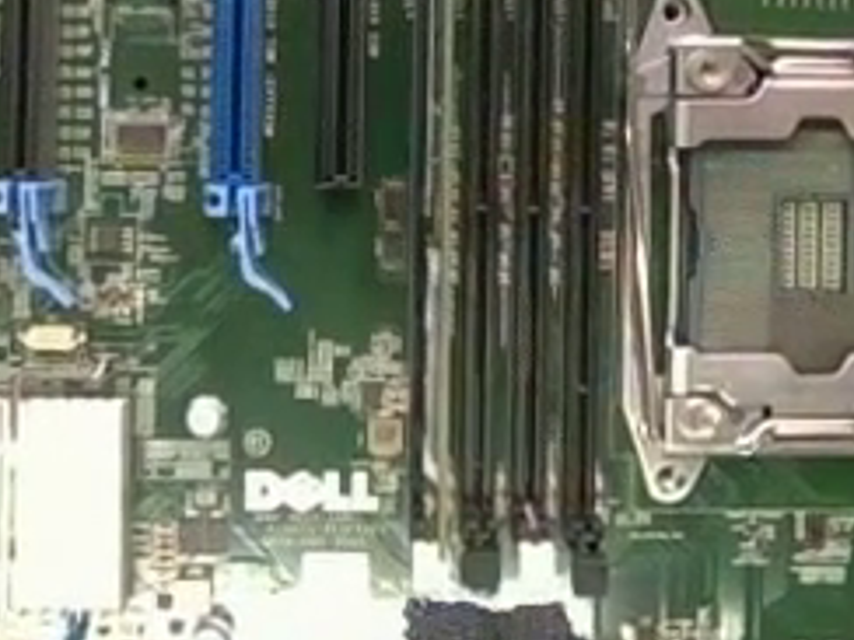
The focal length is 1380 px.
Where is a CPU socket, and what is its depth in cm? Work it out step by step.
Position in the image: (820, 309)
Edge pixels: (820, 40), (820, 456)
Size in pixels = 456 - 40 = 416 px
Real size ≈ 8.3 cm
Depth = focal length · real size / size in pixels = 1380 · 8.3 / 416 = 27.5 cm
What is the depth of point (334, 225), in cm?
27.5
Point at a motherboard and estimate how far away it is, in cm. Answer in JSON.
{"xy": [484, 57], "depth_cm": 27.6}
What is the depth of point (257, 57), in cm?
27.1
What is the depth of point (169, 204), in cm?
27.4
